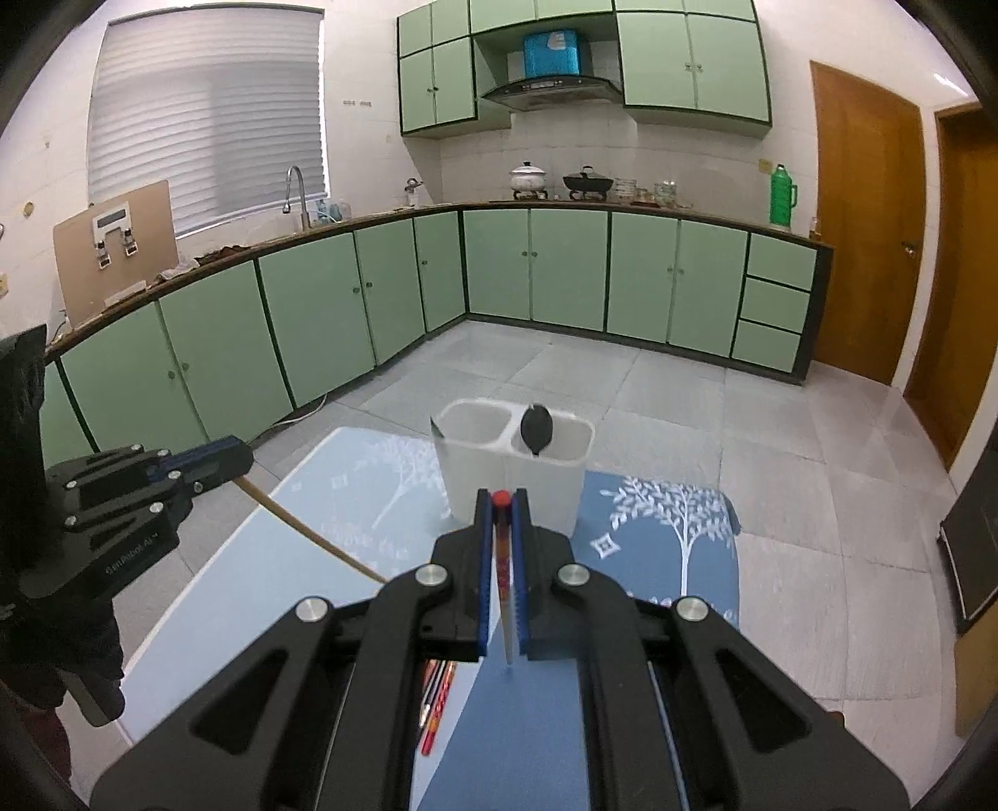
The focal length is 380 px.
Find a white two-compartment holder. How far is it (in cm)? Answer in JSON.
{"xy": [479, 451], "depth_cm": 33.8}
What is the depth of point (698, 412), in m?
1.469
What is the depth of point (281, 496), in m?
0.448
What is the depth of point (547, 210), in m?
1.877
